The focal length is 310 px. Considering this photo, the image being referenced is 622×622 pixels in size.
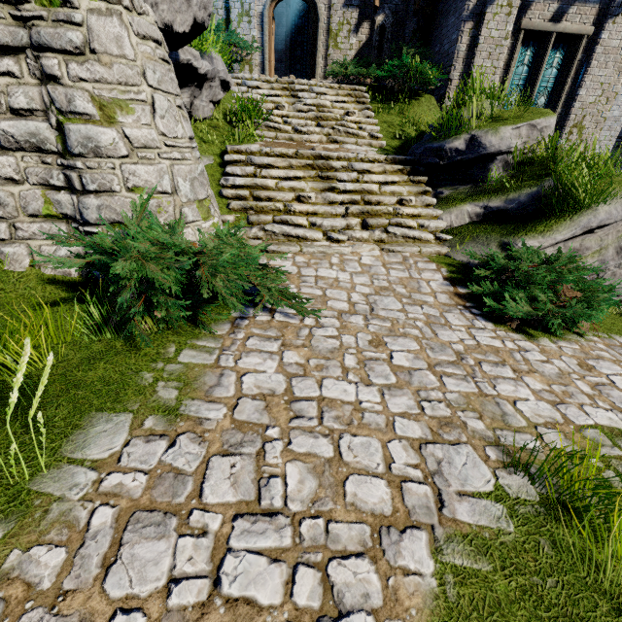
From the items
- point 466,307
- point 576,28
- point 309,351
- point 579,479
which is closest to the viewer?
point 579,479

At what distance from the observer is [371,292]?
5102mm

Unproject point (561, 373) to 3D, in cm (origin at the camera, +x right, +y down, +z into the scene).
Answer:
(307, 77, 382)

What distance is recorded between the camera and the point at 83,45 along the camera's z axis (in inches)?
132

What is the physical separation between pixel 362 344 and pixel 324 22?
14.3 m

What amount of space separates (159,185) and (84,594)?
3.90 metres

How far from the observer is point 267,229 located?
19.5ft

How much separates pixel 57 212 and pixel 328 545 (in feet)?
15.5

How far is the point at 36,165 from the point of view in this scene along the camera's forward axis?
3779 mm

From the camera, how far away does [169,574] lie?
1627mm

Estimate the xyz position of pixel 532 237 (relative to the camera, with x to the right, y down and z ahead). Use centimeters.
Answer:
(409, -136, 575)

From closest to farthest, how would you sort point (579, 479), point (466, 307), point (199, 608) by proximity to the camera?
1. point (199, 608)
2. point (579, 479)
3. point (466, 307)

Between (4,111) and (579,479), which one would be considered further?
(4,111)

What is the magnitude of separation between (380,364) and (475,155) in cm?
603

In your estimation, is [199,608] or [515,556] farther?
[515,556]

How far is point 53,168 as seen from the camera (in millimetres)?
3811

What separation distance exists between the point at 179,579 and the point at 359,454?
53.5 inches

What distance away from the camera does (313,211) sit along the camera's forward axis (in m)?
6.48

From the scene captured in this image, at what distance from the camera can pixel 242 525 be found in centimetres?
187

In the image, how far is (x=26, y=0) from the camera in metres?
3.23

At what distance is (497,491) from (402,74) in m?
12.1

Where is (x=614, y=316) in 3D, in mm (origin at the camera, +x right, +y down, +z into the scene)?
(5909, 104, 6051)
